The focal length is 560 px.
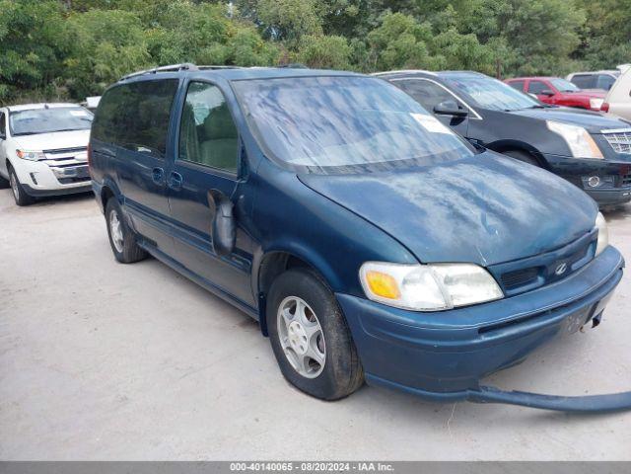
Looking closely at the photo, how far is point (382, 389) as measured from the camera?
9.40 feet

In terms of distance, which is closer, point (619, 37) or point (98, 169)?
point (98, 169)

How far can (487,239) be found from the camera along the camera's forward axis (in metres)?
2.62

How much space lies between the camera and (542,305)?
258 centimetres

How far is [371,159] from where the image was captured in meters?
3.33

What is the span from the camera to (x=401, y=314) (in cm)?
246

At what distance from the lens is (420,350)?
2432 mm

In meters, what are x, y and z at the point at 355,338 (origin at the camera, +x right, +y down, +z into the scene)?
(0.19, 0.48, 2.65)

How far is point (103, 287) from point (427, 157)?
3.23 m

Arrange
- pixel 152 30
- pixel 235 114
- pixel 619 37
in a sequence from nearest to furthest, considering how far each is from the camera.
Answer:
1. pixel 235 114
2. pixel 152 30
3. pixel 619 37

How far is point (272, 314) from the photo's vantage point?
3180 mm

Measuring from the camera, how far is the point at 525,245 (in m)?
2.66

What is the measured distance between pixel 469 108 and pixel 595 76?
1434 centimetres

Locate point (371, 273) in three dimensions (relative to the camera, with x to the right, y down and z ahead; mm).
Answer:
(251, 162, 2535)

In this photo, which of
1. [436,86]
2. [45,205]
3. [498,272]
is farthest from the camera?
[45,205]

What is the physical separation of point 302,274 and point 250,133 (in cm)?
96

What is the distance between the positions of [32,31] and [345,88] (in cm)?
1319

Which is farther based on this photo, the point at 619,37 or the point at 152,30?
the point at 619,37

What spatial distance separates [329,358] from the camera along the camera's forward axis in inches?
111

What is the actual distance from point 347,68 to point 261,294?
686 inches

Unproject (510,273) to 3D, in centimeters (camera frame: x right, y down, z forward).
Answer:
(89, 16, 258)

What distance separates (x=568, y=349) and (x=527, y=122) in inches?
135

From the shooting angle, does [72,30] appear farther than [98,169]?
Yes
